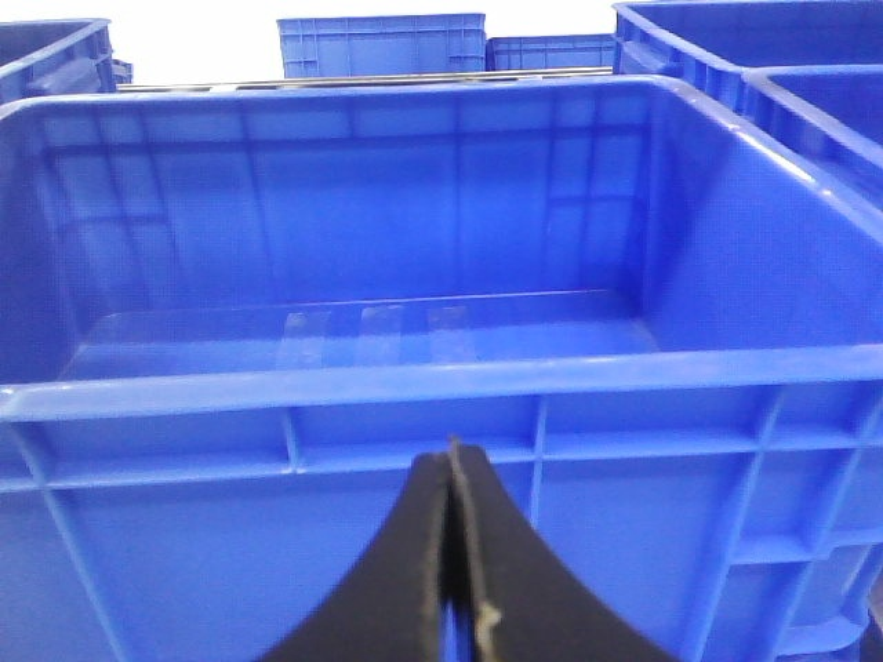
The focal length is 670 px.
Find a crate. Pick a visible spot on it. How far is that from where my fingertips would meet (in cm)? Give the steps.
Where the fingertips would meet: pixel (450, 500), depth ~ 11.7 cm
Crate: pixel (443, 42), depth ~ 122.2 cm
Forward = object depth - fingertip depth = 122.2 - 11.7 = 110.5 cm
Right of the fingertips ~ -0.6 cm
Down from the fingertips ~ -52.7 cm
Straight-line distance = sqrt(forward**2 + right**2 + down**2) = sqrt(110.5**2 + (-0.6)**2 + (-52.7)**2) = 122.4 cm
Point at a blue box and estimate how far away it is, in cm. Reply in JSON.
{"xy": [47, 55], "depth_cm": 54.1}
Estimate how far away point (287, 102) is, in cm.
42.4
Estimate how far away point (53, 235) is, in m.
0.439
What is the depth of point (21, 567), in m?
0.197
